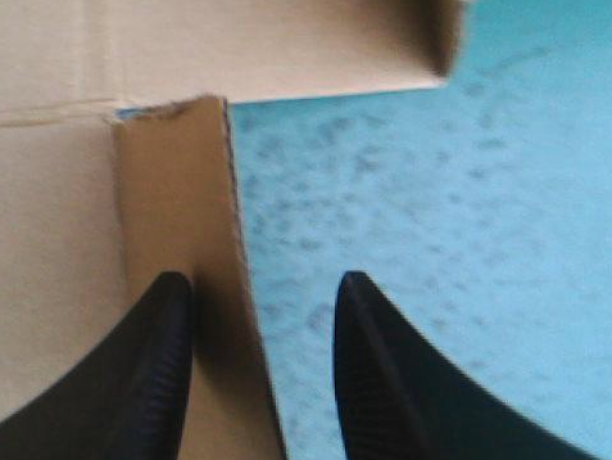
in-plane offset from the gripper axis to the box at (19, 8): left: 6.7 centimeters and up: 4.8 centimeters
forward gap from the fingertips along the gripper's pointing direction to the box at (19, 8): 7.8 centimeters
